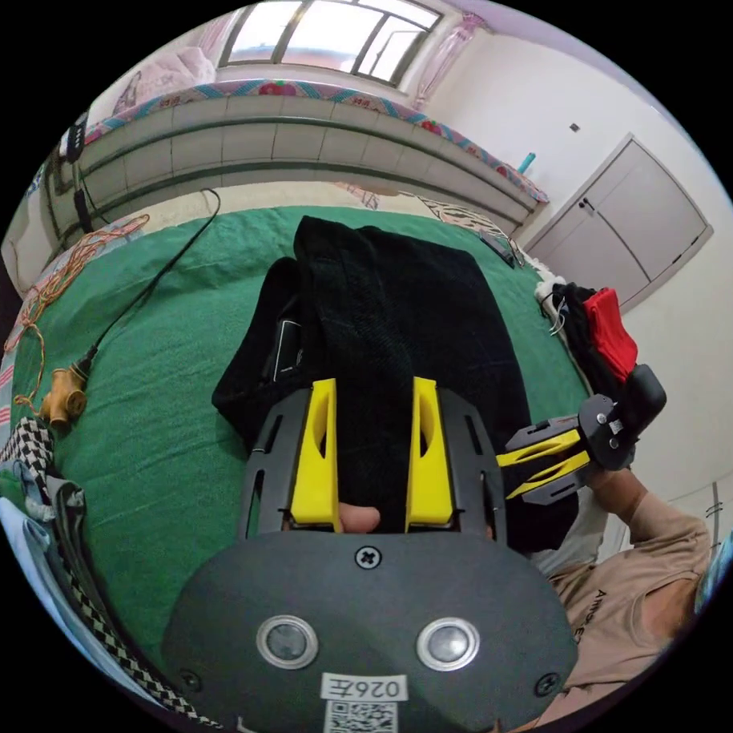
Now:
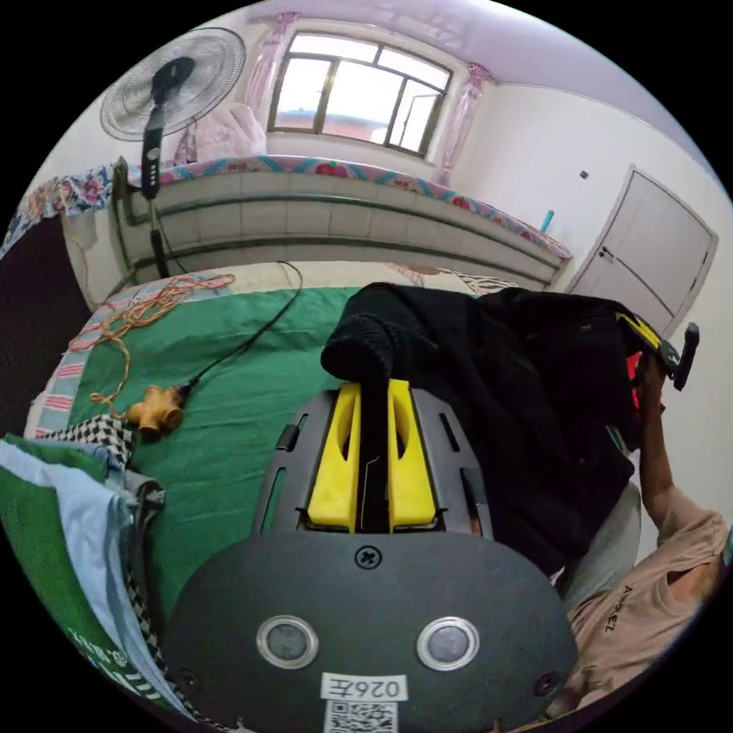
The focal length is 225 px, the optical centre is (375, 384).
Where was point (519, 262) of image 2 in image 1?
[491, 197]
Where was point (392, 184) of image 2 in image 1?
[350, 102]
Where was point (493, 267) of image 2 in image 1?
[462, 199]
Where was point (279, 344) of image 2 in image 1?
[183, 286]
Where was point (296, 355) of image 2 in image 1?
[202, 296]
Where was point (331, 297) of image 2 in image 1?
[254, 220]
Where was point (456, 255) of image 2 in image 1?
[421, 183]
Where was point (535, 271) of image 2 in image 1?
[508, 209]
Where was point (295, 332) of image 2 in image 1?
[203, 266]
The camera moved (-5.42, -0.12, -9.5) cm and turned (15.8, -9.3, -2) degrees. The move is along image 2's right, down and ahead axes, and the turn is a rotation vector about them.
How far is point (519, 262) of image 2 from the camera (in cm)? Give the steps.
Same point in image 1: (491, 197)
Lens distortion: too large to triangulate
Depth ≈ 163.1 cm
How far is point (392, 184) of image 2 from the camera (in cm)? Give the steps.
Same point in image 1: (350, 102)
Lens distortion: too large to triangulate
Depth ≈ 90.0 cm
